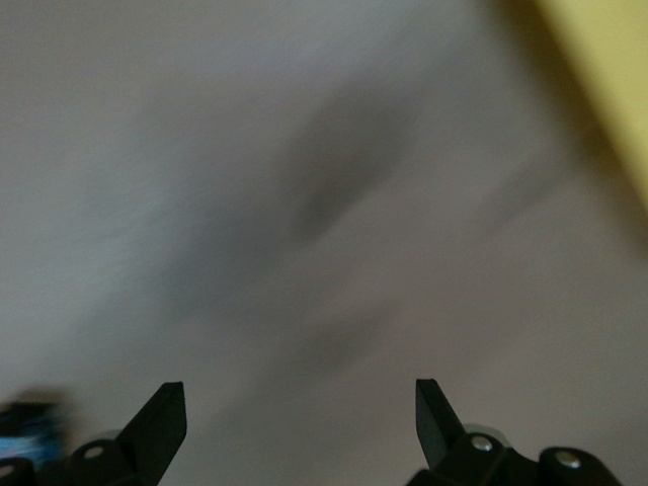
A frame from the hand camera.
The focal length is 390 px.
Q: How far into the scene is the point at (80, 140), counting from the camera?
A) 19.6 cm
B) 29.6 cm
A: A) 19.6 cm
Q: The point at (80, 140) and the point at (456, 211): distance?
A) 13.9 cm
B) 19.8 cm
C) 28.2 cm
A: B) 19.8 cm
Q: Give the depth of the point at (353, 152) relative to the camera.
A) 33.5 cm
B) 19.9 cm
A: B) 19.9 cm
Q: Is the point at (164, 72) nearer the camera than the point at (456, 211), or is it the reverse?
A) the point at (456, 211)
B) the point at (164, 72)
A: B) the point at (164, 72)
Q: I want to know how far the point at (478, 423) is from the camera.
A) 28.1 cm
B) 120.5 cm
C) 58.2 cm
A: A) 28.1 cm
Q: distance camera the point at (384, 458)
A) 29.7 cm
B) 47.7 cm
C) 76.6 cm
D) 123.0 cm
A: A) 29.7 cm
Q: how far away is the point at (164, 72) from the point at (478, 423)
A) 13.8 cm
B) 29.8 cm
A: B) 29.8 cm
